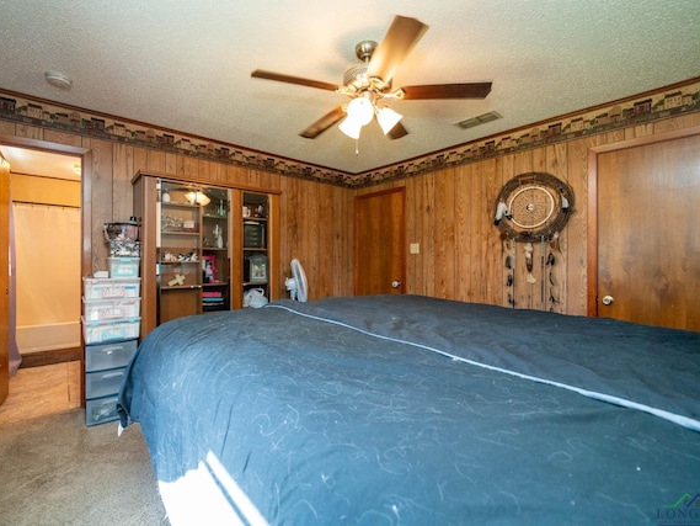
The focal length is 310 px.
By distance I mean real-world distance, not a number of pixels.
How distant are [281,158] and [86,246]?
6.59 feet

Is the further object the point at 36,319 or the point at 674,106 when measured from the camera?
the point at 36,319

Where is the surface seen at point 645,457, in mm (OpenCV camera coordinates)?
(499, 329, 535)

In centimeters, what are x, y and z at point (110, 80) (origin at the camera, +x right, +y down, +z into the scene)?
(-156, -118, 202)

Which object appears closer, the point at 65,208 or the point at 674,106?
the point at 674,106

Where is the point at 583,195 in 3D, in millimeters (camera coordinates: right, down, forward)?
(1838, -533, 2480)

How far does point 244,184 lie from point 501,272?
2.60 metres

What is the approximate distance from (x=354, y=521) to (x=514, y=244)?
2800 millimetres

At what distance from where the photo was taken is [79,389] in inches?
109

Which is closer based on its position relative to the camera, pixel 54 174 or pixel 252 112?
pixel 252 112

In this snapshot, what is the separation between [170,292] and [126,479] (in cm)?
137

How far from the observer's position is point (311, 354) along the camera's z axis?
3.50 feet

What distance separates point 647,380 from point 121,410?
2308mm

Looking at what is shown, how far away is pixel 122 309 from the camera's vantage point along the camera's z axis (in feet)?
7.60

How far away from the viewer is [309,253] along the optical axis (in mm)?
3890

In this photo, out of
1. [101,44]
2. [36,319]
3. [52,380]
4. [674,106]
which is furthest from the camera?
[36,319]

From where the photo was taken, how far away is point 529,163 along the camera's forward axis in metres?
2.75

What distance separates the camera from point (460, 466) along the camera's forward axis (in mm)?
519

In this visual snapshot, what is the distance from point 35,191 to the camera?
407cm

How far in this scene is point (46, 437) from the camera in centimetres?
205

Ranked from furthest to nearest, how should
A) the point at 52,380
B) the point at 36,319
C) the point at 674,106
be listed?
the point at 36,319
the point at 52,380
the point at 674,106

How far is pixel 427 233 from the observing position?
3472 mm

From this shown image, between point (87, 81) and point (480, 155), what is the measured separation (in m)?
3.15
